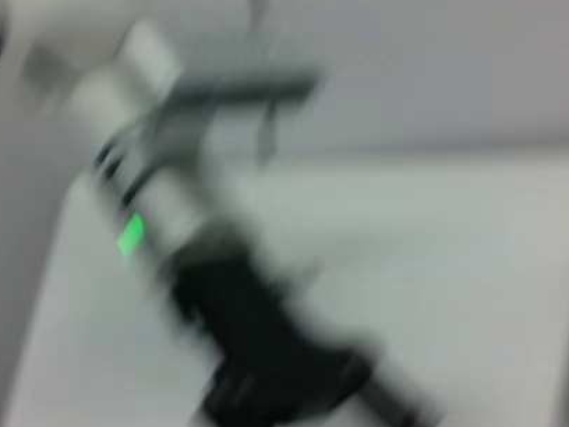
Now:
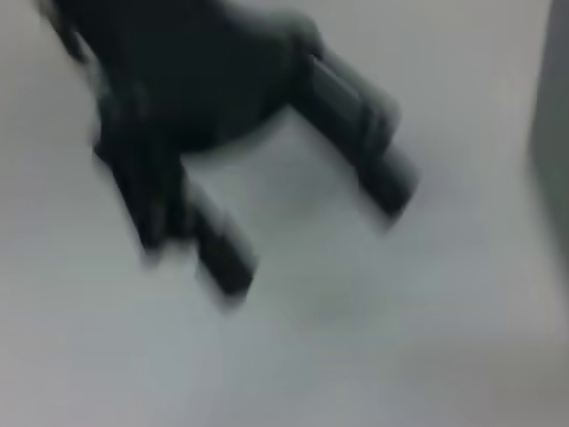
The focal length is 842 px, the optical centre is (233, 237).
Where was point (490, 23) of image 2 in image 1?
[537, 296]
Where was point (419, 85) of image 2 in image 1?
[471, 344]
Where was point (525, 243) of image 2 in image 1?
out of view
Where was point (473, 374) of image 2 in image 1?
out of view
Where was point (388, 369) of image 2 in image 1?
out of view
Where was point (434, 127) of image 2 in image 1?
[481, 385]
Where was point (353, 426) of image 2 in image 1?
out of view
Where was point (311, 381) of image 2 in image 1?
out of view
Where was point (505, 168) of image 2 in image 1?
out of view
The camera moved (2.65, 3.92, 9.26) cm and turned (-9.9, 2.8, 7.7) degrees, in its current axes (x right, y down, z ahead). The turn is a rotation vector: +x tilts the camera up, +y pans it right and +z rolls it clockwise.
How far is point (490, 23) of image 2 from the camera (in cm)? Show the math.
Same point in image 1: (537, 296)
Lens distortion: small
Corrected for the turn = (537, 296) rotated by (9.9, -2.8, -7.7) degrees = (489, 112)
Shift in y = 112 - 23 = 89 px
Pixels from centre = 112 - 237 = -125 px
Depth = (focal length × move down - pixels from centre × move ahead) / shift = (842 × 3.92 - (-125) × 9.26) / 89 = (3300.64 - (-1157.5)) / 89 = 4458.14 / 89 = 50.1 cm
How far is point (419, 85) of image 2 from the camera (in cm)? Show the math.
Same point in image 1: (471, 344)
Lens distortion: small
Corrected for the turn = (471, 344) rotated by (9.9, -2.8, -7.7) degrees = (429, 168)
Shift in y = 168 - 85 = 83 px
Pixels from centre = 168 - 237 = -69 px
Depth = (focal length × move down - pixels from centre × move ahead) / shift = (842 × 3.92 - (-69) × 9.26) / 83 = (3300.64 - (-638.94)) / 83 = 3939.58 / 83 = 47.5 cm
